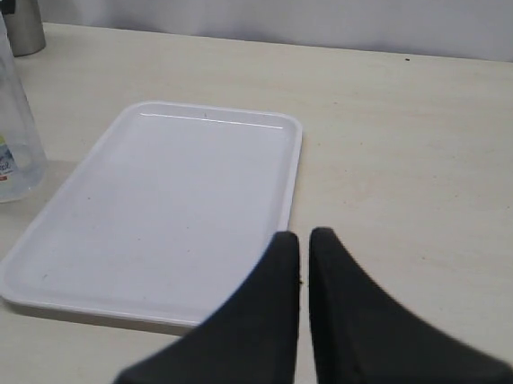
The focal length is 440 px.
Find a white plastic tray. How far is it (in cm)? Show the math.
Pixel: (174, 204)
Opposite edges: (54, 197), (286, 227)
Size in the image = sqrt((286 - 54)^2 + (227 - 197)^2) = 234 px
Physical size ≈ 20.6 cm
Depth = focal length * physical size / size in the image = 440 * 20.6 / 234 = 38.7 cm
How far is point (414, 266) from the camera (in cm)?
36.0
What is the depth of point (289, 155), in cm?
46.4
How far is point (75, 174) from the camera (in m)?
0.42
